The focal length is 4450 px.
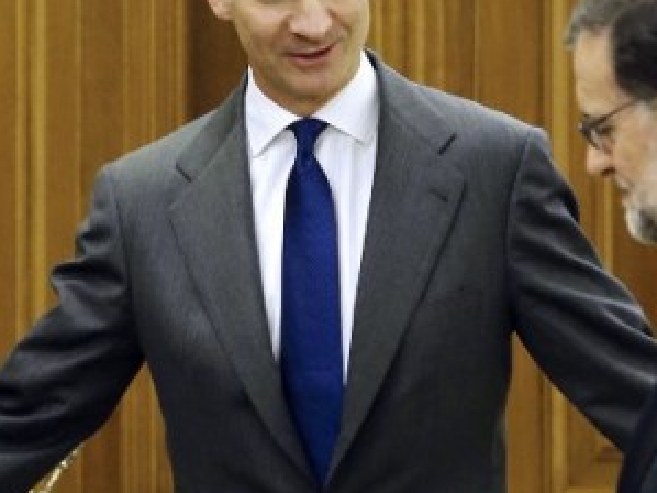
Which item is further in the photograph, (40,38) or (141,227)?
(40,38)

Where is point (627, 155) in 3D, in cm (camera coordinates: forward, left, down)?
(466, -31, -10)

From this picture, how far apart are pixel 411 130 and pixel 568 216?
254mm

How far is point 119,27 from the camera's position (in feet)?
37.2

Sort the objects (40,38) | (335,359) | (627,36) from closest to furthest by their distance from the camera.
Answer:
(627,36) → (335,359) → (40,38)

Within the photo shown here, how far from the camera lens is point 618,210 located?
438 inches

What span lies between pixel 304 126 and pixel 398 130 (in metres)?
0.14

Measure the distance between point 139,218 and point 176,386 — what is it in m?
0.29

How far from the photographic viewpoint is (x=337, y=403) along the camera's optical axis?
6129mm

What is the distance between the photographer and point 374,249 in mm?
6193

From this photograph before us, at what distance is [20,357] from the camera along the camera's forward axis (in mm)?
6456

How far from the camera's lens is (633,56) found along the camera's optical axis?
15.0 ft

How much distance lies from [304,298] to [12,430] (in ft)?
1.70

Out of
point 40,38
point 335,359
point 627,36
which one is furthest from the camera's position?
point 40,38

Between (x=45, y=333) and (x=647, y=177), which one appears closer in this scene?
(x=647, y=177)

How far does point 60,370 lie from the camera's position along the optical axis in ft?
21.0

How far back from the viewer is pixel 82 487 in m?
11.3

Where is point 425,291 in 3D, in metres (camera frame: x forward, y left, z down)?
(6.18, -0.13, 0.06)

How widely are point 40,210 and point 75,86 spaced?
36cm

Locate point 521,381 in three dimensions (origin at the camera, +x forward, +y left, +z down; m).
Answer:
(11.42, -0.50, 0.35)

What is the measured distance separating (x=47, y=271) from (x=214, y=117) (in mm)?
4416

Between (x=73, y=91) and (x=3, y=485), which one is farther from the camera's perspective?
(x=73, y=91)

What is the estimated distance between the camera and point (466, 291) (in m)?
6.22
